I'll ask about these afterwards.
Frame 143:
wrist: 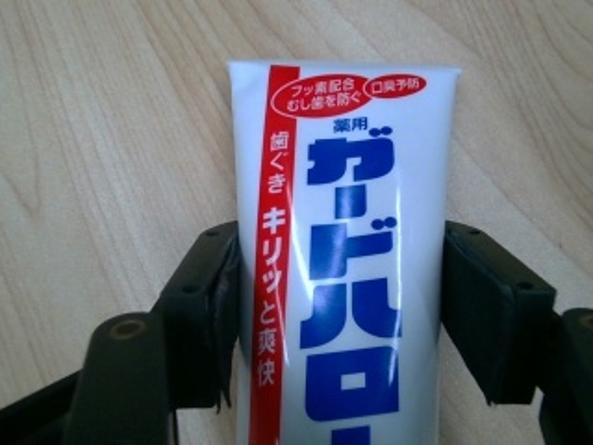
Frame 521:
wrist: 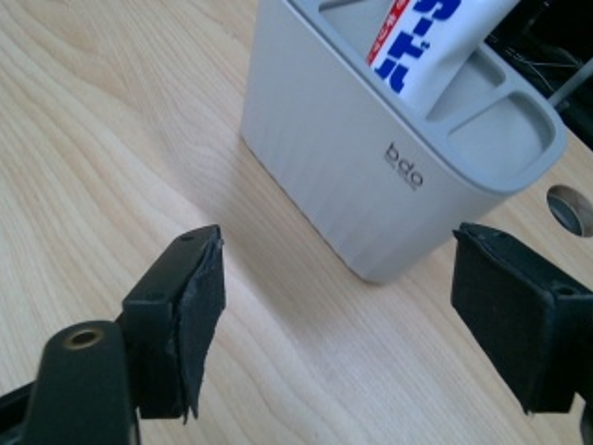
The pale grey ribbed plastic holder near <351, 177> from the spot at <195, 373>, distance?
5.5 inches
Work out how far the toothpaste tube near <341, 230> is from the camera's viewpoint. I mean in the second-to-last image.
3.1 inches
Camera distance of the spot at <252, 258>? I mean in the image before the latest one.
3.3 inches
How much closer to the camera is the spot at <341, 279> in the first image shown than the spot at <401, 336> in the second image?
6.0 inches
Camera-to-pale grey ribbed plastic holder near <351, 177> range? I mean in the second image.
7.8 inches
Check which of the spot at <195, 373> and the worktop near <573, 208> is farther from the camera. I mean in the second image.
the worktop near <573, 208>
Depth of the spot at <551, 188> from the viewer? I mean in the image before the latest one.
4.4 inches
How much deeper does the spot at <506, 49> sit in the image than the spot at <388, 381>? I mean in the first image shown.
1.7 inches
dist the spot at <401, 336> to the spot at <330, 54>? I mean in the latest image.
6.2 inches
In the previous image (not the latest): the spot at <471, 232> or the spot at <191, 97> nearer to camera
the spot at <471, 232>
